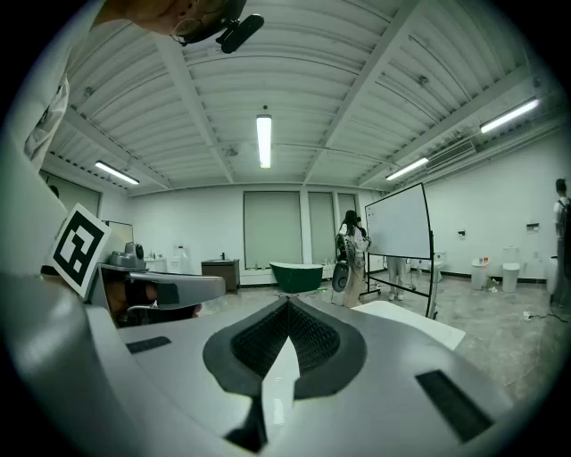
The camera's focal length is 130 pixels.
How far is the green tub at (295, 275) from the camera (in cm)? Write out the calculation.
Real size ≈ 133.6 cm
Edges: (275, 277), (321, 280)
Size in the image = √((321 - 275)² + (280 - 277)²) = 46 px
Distance = focal length · real size / size in the image = 130 · 133.6 / 46 = 377.6 cm
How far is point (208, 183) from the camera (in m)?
4.011
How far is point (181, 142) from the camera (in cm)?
234.1
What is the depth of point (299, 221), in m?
4.601
